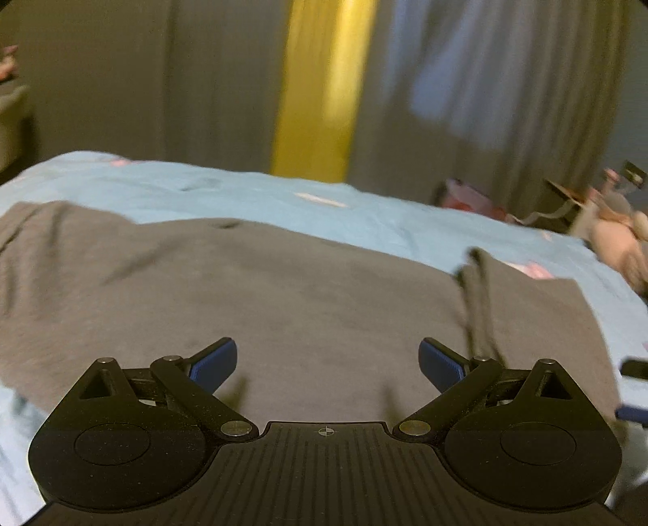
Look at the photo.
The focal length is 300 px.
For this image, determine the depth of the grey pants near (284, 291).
Around 25.4 centimeters

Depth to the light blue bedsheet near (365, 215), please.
Around 45.6 centimeters

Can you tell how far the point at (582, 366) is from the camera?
Around 24.2 centimeters

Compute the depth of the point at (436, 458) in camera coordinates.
Around 5.1 centimeters

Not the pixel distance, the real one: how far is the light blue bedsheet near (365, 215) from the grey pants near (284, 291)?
Around 24.5 centimeters

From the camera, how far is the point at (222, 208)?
Around 39.6 centimeters

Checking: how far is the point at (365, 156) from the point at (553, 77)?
Around 106.2 centimeters

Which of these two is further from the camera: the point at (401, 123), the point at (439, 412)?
The point at (401, 123)

